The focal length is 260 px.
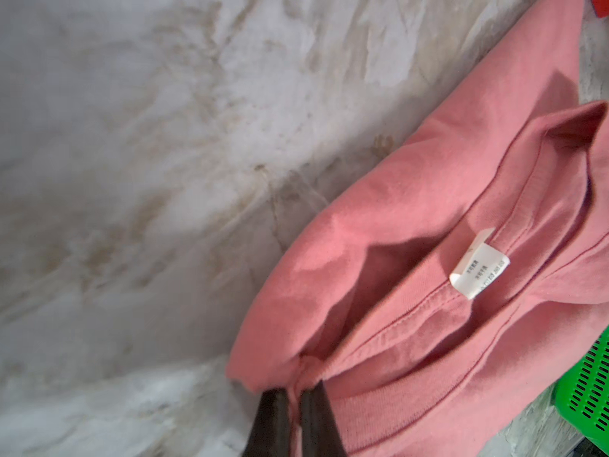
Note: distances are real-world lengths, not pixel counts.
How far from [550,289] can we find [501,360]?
0.048 metres

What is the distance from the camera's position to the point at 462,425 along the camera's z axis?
152 millimetres

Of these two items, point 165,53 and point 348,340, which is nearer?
point 165,53

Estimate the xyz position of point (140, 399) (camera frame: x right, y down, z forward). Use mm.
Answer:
(-60, 58, 90)

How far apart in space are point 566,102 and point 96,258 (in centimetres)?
24.3

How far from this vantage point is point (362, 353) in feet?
0.372

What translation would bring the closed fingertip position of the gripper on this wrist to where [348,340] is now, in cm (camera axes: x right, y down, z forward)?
(2.0, -0.9, 1.2)

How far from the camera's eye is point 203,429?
0.104 m

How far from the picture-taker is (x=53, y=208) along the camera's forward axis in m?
0.070

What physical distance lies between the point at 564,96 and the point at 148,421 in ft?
0.847

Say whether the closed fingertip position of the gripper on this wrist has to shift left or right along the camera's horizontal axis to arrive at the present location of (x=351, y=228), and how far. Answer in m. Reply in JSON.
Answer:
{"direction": "right", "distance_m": 0.021}

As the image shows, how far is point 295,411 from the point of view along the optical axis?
0.250ft

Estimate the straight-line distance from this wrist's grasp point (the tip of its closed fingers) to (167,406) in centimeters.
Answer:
5.2

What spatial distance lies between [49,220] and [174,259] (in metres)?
0.034

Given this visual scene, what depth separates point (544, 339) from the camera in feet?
0.515

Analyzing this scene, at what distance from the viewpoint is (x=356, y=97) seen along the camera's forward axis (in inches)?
4.24

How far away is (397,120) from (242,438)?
0.154 metres

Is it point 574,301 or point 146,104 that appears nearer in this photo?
point 146,104

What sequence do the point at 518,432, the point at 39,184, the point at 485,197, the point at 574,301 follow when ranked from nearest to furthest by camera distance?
1. the point at 39,184
2. the point at 485,197
3. the point at 574,301
4. the point at 518,432

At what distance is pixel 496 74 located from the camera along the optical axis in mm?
127

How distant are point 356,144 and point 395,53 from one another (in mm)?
40

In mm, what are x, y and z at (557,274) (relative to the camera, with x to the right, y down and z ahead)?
(140, 24, 144)

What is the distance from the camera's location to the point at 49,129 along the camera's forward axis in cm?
6.6

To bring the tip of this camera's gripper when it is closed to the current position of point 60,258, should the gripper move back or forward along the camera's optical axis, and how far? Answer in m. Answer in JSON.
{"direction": "back", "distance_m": 0.022}

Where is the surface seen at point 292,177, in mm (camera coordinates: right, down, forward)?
(-5, -19, 101)

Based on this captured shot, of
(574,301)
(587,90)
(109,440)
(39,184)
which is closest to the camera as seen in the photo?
(39,184)

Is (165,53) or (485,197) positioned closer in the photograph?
(165,53)
